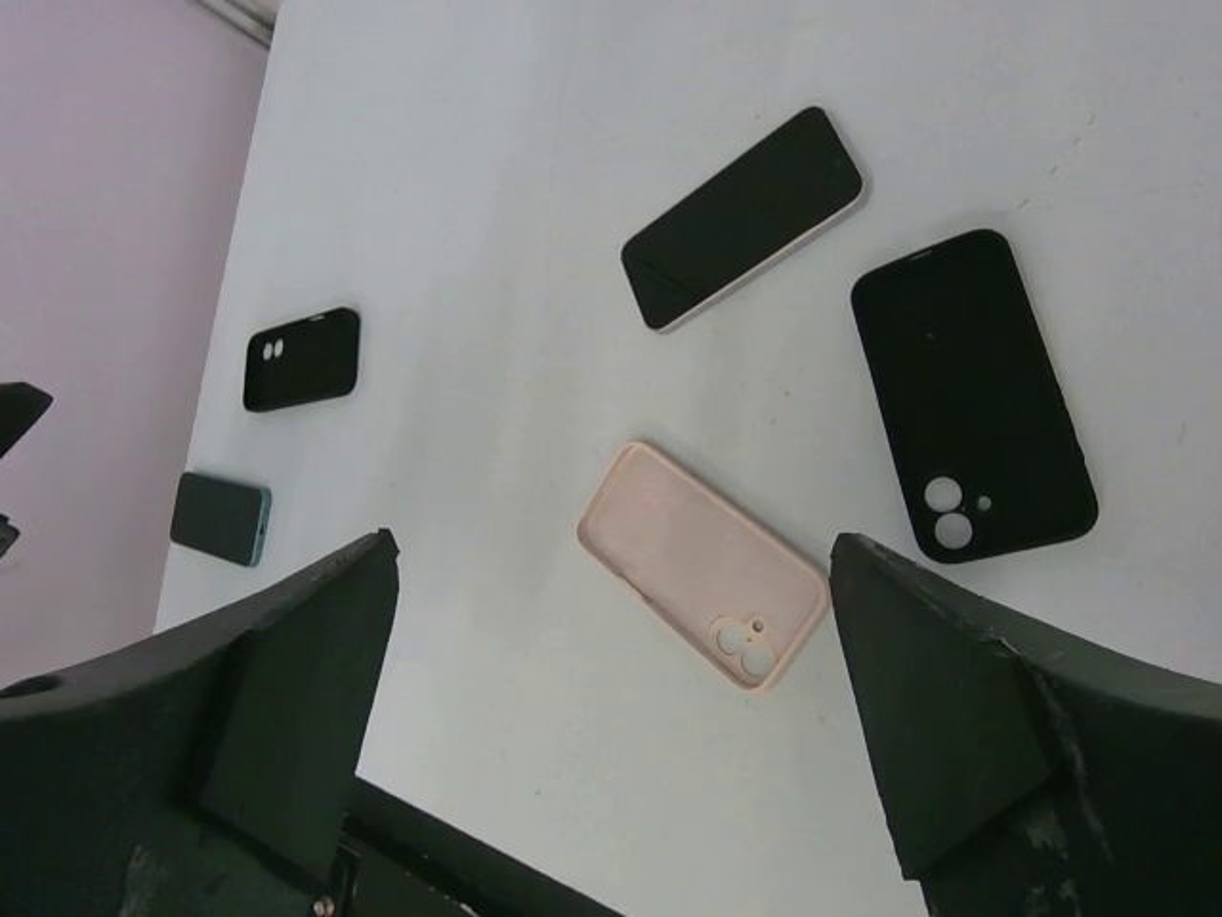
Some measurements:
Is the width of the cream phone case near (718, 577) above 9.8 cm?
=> No.
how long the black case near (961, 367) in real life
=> 15.1 cm.
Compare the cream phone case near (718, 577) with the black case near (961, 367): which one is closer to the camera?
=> The black case.
